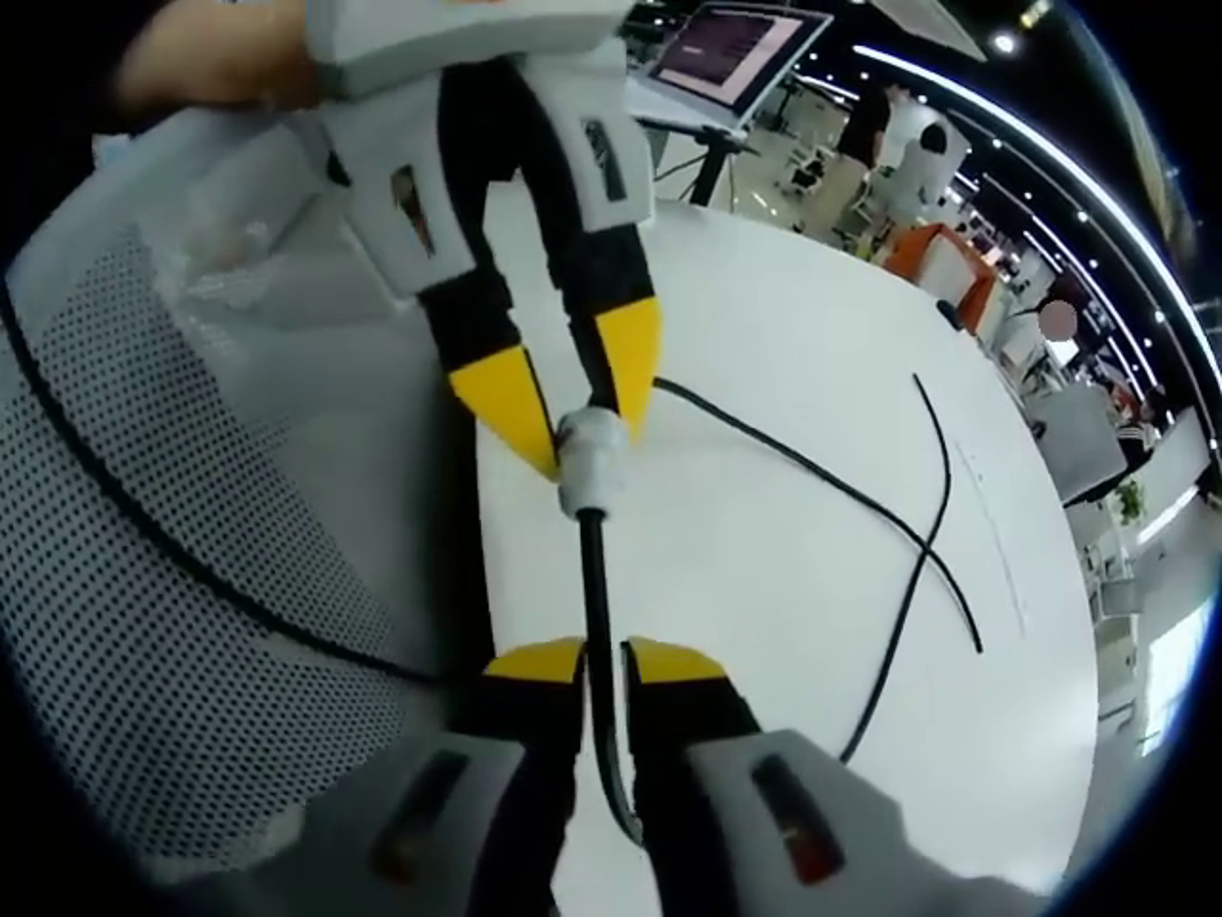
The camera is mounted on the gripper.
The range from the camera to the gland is 11.7 cm.
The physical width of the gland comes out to 1.7 cm.
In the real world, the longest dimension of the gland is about 3.1 cm.
